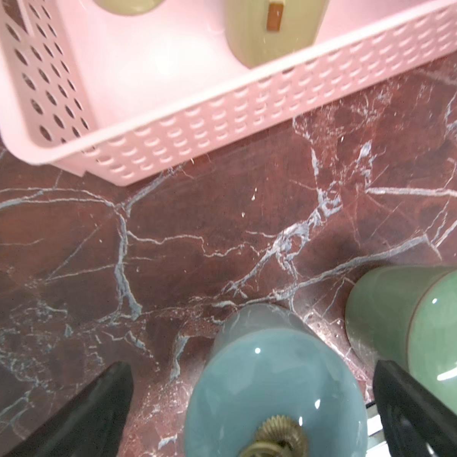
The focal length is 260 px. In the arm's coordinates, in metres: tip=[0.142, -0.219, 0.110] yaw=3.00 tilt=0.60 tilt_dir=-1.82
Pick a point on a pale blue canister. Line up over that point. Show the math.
Pale blue canister: at (274, 379)
Where the gripper would land: (250, 360)
Offset right in the picture ≈ 0.010 m
Offset up in the picture ≈ -0.007 m
Picture right, in the arm's axes = (cos(yaw), sin(yaw)) = (cos(3.00), sin(3.00)) = (-0.990, 0.141)
Picture up, in the arm's axes = (-sin(yaw), cos(yaw)) = (-0.141, -0.990)
Move = offset right * picture right + offset up * picture up = 0.010 * (-0.990, 0.141) + (-0.007) * (-0.141, -0.990) = (-0.009, 0.008) m
Goal = tip + move = (0.142, -0.219) + (-0.009, 0.008) = (0.133, -0.211) m
Distance to move = sqrt((-0.009)^2 + 0.008^2) = 0.012 m
Already lined up (within 0.02 m)? 0.012 < 0.02, so yes
